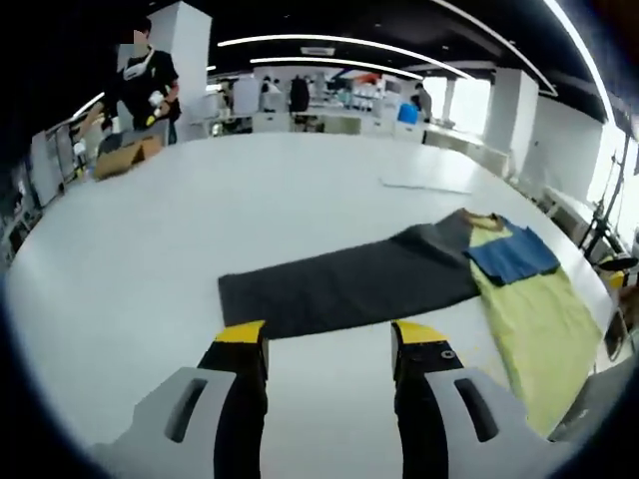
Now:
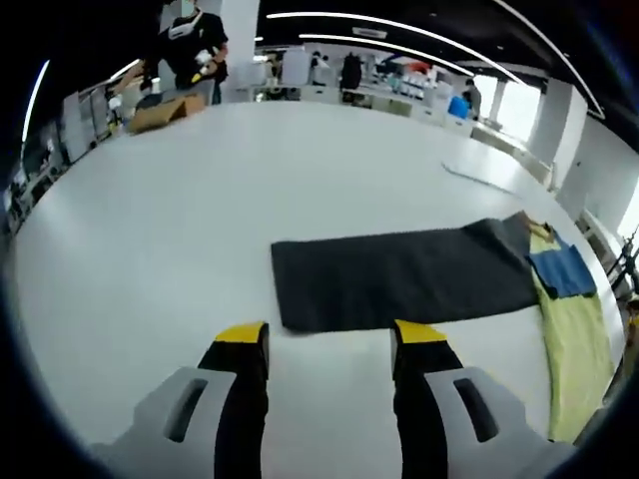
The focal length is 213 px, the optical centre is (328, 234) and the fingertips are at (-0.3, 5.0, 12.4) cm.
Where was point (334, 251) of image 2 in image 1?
[271, 278]
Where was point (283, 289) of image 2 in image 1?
[228, 316]
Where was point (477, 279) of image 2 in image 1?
[404, 284]
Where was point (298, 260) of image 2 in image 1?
[240, 290]
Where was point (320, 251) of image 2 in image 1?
[259, 280]
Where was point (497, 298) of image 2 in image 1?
[428, 297]
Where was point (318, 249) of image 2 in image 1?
[257, 278]
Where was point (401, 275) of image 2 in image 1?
[328, 291]
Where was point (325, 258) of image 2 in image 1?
[263, 285]
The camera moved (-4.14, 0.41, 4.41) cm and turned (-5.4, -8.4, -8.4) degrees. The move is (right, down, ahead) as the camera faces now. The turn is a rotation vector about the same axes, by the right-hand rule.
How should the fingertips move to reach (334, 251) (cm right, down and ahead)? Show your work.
Same point in image 1: (271, 278)
Lens distortion: too large to triangulate
Estimated depth: about 19.8 cm
Right of the camera = (x - centre x) * depth / focal length = (334 - 328) * 19.8 / 213 = 0.6 cm
Down from the camera = (y - centre y) * depth / focal length = (251 - 234) * 19.8 / 213 = 1.6 cm
Offset = (right, down, depth) - fingertips = (0.6, 1.6, 19.8) - (-0.3, 5.0, 12.4) = (0.9, -3.4, 7.4) cm
If I closed now, would that point be between the fingertips? no
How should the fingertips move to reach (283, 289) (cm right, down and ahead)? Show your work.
Same point in image 1: (228, 316)
Lens distortion: too large to triangulate
Estimated depth: about 16.4 cm
Right of the camera: about -3.6 cm
Down from the camera: about 4.5 cm
Offset = (right, down, depth) - fingertips = (-3.6, 4.5, 16.4) - (-0.3, 5.0, 12.4) = (-3.3, -0.5, 4.0) cm
If I closed now, would that point be between the fingertips? no
